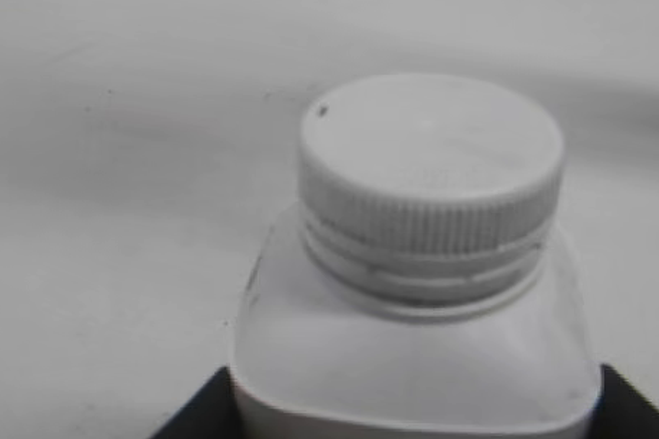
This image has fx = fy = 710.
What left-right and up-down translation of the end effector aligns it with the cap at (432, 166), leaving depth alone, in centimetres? Right 0.2 cm, up 4.7 cm.
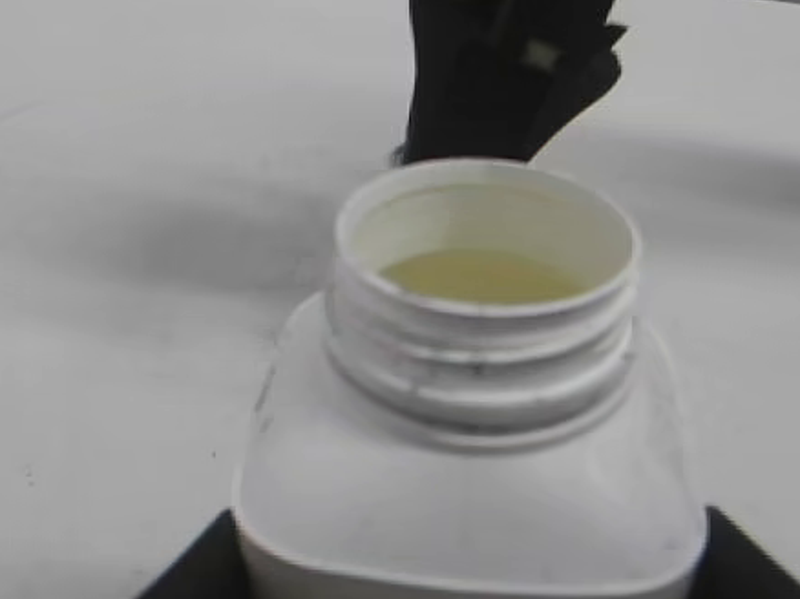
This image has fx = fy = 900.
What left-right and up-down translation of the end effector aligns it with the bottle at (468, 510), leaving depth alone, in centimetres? Left 0.1 cm, up 2.3 cm.
